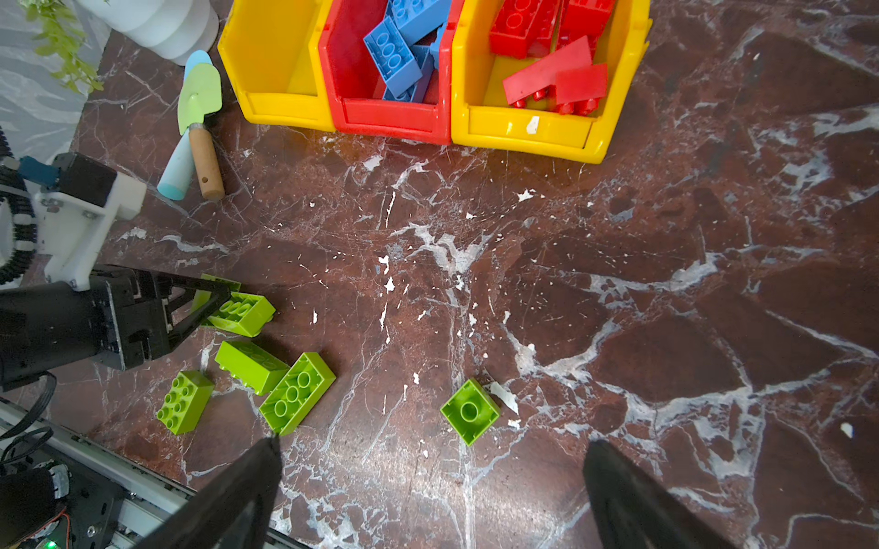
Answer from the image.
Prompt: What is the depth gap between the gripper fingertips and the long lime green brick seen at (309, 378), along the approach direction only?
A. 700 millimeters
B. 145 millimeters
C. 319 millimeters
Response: B

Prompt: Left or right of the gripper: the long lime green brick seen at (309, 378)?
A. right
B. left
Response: B

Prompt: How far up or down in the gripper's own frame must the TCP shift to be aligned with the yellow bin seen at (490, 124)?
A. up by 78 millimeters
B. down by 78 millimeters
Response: A

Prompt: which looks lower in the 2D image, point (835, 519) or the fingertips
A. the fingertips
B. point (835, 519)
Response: B

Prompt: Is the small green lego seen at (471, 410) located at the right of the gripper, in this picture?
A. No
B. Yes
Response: B

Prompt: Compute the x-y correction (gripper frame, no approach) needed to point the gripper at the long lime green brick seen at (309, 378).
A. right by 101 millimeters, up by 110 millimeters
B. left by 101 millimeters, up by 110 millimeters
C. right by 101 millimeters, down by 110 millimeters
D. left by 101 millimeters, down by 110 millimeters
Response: D

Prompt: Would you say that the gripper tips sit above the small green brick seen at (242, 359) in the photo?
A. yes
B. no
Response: B

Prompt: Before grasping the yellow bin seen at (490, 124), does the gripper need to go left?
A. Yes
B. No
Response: B

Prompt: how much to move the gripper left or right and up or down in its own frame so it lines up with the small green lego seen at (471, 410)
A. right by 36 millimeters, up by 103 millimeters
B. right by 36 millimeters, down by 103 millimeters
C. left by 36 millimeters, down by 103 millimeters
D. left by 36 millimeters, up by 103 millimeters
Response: B

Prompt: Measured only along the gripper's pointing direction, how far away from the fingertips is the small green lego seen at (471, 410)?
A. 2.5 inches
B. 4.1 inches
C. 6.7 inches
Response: B

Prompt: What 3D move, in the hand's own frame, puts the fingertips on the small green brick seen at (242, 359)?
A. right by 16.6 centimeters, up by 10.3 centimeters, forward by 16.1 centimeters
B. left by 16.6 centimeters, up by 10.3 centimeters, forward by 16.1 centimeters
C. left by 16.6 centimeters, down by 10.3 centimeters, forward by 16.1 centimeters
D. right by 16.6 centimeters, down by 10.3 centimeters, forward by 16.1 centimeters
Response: C

